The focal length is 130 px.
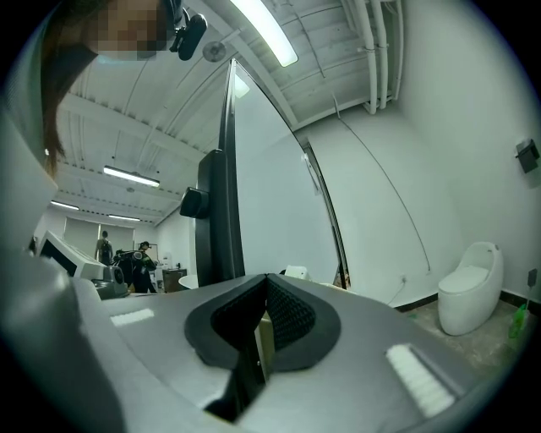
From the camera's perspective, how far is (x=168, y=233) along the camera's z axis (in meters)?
3.43

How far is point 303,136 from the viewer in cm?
163.7

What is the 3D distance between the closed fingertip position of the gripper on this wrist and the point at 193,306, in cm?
6.1

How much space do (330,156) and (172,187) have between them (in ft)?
10.69

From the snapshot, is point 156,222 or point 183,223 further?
point 156,222

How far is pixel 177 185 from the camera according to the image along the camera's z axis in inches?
100.73

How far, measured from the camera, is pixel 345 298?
6.7 cm

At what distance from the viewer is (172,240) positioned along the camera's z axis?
322.9 cm

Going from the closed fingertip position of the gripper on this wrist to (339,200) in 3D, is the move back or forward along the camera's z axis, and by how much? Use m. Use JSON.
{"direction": "forward", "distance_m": 1.190}

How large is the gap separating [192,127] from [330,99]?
6.230 ft

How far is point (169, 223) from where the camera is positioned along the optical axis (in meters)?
3.51

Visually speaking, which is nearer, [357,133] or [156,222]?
[357,133]

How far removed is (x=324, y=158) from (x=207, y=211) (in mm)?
1685

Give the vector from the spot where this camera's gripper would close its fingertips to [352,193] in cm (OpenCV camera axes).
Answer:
(90.3, -25.2, 111.5)

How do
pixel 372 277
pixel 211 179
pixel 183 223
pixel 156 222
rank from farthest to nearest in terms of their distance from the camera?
pixel 156 222
pixel 183 223
pixel 372 277
pixel 211 179

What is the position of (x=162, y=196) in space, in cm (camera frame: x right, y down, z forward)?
(-259.3, -36.7, 255.8)

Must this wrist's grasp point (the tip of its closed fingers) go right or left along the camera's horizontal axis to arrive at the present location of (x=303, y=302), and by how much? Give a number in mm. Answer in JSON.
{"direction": "right", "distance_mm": 28}

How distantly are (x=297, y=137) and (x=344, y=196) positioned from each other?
1.07 metres

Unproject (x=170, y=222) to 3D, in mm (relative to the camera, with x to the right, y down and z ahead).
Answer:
(-3165, 356, 3467)

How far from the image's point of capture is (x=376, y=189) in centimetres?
108.4

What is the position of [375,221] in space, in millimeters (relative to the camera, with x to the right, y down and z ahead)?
(1054, 102, 1050)

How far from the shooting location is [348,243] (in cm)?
116.8

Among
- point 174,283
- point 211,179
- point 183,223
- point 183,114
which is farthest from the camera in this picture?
point 183,223

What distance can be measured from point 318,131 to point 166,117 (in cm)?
201.7

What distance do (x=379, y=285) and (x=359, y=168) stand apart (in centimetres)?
123.1

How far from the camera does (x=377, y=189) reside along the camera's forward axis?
1078 mm

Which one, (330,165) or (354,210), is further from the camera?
(330,165)
